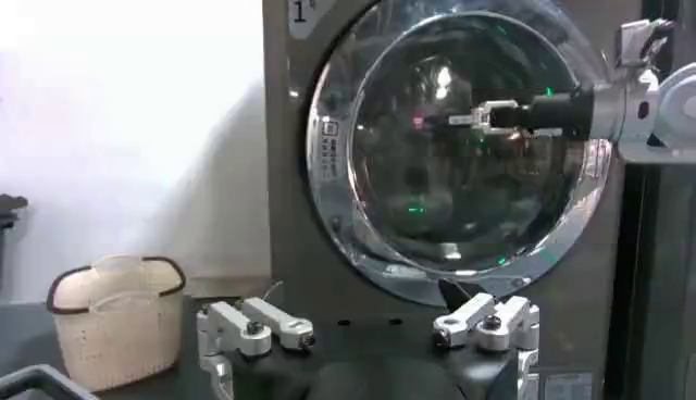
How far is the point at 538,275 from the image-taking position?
2.101 feet

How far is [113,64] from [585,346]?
68.81 inches

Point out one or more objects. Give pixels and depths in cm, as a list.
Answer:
- dryer door (457, 141): 64.4 cm

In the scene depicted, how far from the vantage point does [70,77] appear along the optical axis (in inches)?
54.11

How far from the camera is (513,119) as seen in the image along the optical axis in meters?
0.428

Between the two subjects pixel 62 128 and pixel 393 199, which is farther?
pixel 62 128

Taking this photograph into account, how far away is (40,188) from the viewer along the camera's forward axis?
4.664 feet

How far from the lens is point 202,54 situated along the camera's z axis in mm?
1399

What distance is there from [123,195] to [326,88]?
124.4cm

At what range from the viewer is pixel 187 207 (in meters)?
1.477

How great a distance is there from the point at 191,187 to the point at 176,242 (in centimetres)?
24.4

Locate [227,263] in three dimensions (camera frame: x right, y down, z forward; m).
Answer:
(-0.515, 0.250, 1.523)

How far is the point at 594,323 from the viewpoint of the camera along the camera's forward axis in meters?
0.717

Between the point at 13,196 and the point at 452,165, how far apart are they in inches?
66.83

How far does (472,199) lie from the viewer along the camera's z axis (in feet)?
2.159

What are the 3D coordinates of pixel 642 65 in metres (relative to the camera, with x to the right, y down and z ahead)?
(0.305, -0.145, 0.371)

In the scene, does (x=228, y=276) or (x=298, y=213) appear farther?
(x=228, y=276)

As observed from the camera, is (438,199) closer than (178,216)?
Yes
